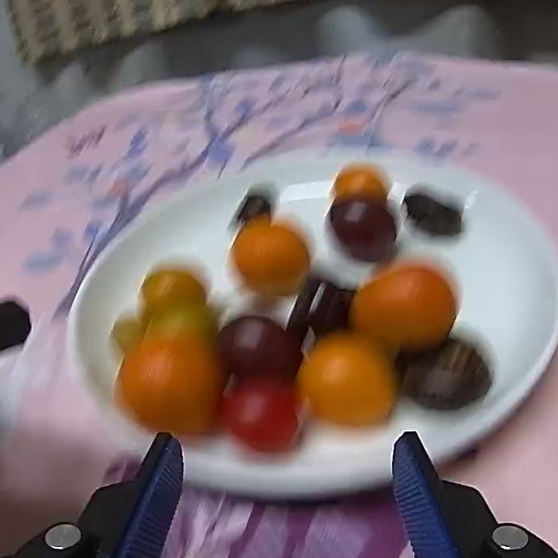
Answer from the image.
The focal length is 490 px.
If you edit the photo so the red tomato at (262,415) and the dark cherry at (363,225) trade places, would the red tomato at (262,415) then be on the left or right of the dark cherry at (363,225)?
Right
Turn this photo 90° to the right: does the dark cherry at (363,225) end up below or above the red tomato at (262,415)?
Below
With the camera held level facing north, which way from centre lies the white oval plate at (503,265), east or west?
East
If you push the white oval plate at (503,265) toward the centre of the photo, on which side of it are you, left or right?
Right
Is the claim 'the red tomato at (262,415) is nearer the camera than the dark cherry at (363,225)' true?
Yes
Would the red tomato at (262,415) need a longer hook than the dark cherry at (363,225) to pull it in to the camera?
No
